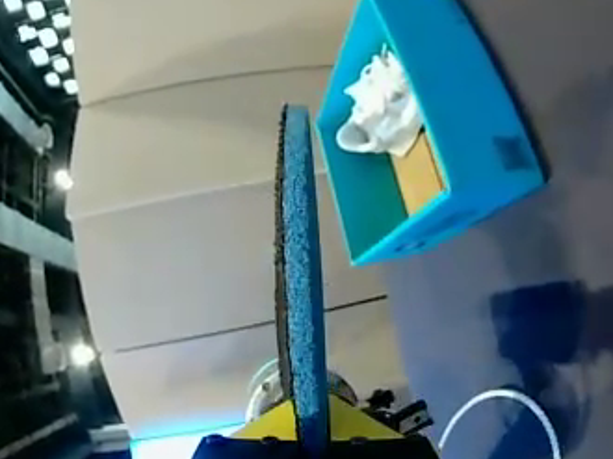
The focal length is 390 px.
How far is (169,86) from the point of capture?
2081 millimetres

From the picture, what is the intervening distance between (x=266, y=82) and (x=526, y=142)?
1984 millimetres

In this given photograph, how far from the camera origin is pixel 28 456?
3590 millimetres

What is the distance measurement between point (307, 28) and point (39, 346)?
534.5cm

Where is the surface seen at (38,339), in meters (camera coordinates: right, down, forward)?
(-3.878, 1.500, 4.506)

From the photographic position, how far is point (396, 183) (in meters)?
0.77

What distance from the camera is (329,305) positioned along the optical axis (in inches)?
76.09

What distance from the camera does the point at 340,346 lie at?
1952 millimetres

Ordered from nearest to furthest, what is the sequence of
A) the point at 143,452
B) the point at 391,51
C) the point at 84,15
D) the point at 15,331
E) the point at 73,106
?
the point at 391,51 → the point at 143,452 → the point at 84,15 → the point at 15,331 → the point at 73,106

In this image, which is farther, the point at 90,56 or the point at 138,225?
the point at 90,56

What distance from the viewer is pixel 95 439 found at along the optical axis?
4.83 meters

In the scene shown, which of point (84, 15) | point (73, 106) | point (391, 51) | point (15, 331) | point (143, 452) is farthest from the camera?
point (73, 106)

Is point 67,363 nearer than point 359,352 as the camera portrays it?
No

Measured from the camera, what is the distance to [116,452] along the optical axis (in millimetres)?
4989

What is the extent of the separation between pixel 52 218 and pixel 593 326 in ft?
20.91

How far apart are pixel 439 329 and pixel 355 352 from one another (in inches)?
53.13

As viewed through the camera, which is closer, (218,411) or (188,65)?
(218,411)

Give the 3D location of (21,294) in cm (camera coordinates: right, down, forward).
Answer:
(-401.4, 83.6, 438.1)

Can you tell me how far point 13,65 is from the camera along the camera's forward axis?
4021 millimetres

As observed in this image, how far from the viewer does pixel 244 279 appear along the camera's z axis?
1847 millimetres

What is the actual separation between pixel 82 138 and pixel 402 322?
1.91m

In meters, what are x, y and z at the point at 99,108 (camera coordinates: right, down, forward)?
(-1.202, -0.717, 1.977)

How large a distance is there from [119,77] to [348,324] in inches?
74.53
